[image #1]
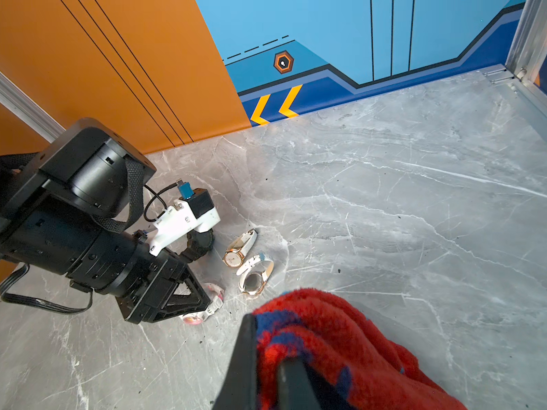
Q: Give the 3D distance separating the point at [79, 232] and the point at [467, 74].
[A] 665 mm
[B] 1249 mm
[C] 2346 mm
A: [A]
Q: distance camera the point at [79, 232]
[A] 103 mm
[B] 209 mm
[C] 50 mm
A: [B]
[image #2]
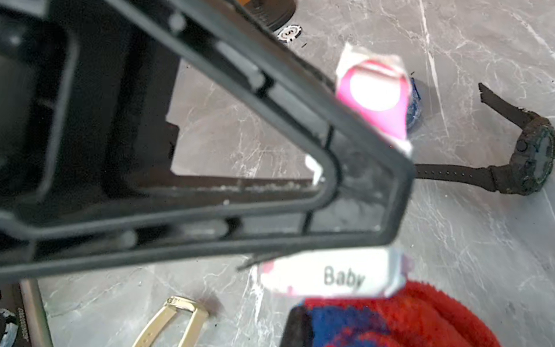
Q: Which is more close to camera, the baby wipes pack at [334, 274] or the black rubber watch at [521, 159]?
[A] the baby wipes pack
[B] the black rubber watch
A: [A]
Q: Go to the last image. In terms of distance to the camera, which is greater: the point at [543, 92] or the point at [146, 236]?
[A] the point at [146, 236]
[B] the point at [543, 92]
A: [B]
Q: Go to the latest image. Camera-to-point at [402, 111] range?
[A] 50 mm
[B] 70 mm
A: [B]
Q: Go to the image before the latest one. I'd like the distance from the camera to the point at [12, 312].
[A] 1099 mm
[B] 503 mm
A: [B]
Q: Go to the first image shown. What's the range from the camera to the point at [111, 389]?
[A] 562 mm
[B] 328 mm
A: [B]
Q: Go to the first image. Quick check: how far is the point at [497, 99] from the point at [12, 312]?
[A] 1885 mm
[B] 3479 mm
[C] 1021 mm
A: [C]
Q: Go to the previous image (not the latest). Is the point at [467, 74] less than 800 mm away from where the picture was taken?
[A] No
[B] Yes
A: [B]
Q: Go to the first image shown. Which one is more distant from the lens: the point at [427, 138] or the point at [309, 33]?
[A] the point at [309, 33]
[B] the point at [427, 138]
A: [A]
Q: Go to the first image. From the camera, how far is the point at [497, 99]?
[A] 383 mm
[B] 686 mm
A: [A]
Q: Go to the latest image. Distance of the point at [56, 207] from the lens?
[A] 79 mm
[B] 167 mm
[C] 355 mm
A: [A]
